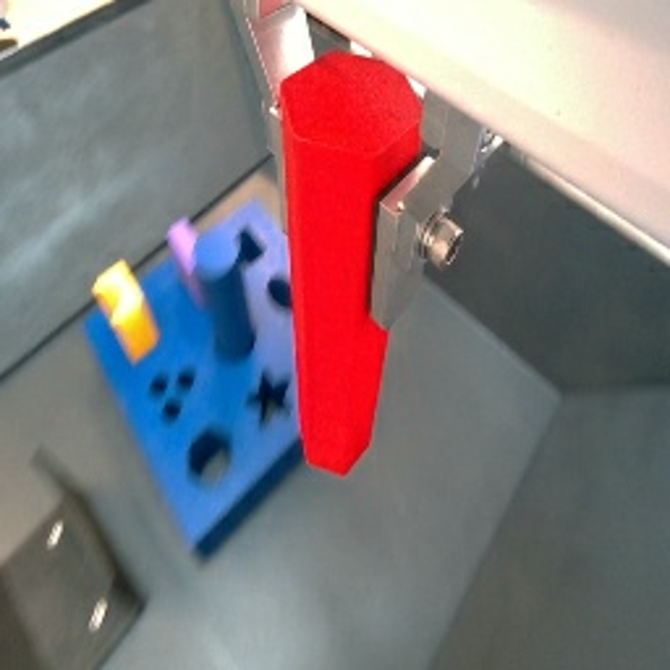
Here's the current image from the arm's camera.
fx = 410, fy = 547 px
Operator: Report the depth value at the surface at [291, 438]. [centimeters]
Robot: 38.3 centimetres
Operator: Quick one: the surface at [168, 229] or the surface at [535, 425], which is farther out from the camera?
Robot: the surface at [168, 229]
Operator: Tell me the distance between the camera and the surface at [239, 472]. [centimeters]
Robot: 36.8 centimetres
